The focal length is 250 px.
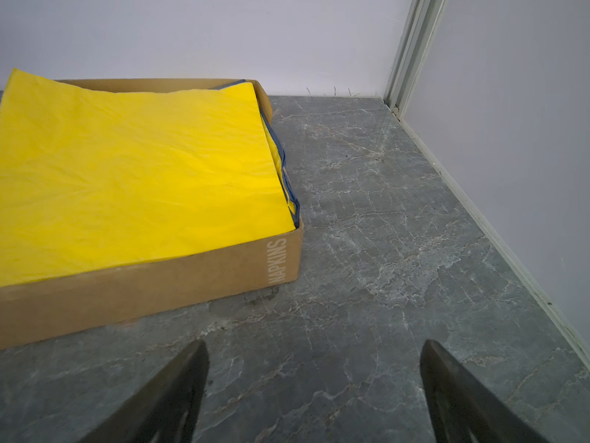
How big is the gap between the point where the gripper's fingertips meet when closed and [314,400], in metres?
0.07

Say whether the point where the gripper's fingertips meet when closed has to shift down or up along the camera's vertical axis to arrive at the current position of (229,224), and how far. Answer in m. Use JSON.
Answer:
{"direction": "up", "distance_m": 0.046}

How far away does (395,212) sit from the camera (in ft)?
0.81

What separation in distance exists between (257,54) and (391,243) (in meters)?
0.33

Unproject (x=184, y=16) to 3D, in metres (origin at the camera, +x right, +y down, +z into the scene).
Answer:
(-0.147, -0.256, 0.335)

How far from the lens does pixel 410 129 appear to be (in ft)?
1.31

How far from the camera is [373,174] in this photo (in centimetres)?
28.2

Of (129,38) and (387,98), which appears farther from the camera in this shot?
(387,98)

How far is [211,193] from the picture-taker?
178 millimetres

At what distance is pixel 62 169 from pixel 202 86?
142mm

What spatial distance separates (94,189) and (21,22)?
1.055 feet

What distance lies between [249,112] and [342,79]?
0.835 feet

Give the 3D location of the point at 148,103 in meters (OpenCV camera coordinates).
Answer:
(-0.138, -0.105, 0.243)

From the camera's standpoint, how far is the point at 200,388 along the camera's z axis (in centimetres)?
11.3

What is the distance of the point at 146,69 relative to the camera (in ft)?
1.22

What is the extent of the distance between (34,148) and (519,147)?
433mm

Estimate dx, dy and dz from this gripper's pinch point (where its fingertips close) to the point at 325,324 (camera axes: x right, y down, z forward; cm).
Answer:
(1.6, 2.0, 8.0)

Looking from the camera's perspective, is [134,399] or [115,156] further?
[115,156]

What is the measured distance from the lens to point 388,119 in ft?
1.20

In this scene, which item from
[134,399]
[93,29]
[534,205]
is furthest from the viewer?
[93,29]

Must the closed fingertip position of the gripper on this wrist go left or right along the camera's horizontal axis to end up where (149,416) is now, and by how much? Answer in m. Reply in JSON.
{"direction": "left", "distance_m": 0.047}

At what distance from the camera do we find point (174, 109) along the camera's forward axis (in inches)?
9.41

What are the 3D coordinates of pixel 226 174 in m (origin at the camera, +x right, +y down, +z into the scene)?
(-0.051, -0.034, 0.192)

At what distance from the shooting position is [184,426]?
9.5 cm

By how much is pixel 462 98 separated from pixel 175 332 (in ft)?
1.31

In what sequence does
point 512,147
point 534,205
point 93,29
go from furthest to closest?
point 93,29
point 512,147
point 534,205

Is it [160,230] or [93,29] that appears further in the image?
[93,29]
